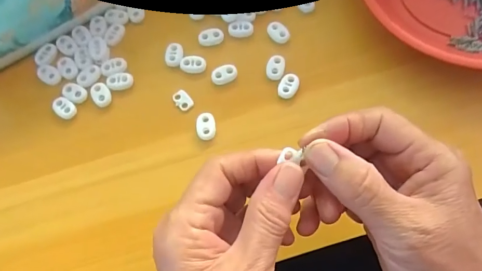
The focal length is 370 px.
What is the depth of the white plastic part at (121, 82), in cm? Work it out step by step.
Opposite edges: (105, 81), (133, 81)
Actual span ≈ 2.4 cm
Span in pixels = 133 - 105 = 28 px
Depth = focal length · actual span / span in pixels = 370 · 2.4 / 28 = 31.7 cm
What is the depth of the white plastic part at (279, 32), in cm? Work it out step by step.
Opposite edges: (267, 33), (289, 33)
Actual span ≈ 2.0 cm
Span in pixels = 289 - 267 = 22 px
Depth = focal length · actual span / span in pixels = 370 · 2.0 / 22 = 33.6 cm
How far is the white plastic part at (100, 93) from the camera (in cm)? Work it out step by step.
Opposite edges: (100, 82), (100, 107)
Actual span ≈ 2.1 cm
Span in pixels = 107 - 82 = 25 px
Depth = focal length · actual span / span in pixels = 370 · 2.1 / 25 = 31.1 cm
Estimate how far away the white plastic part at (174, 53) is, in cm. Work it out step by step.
Opposite edges: (174, 42), (174, 67)
Actual span ≈ 2.2 cm
Span in pixels = 67 - 42 = 25 px
Depth = focal length · actual span / span in pixels = 370 · 2.2 / 25 = 32.6 cm
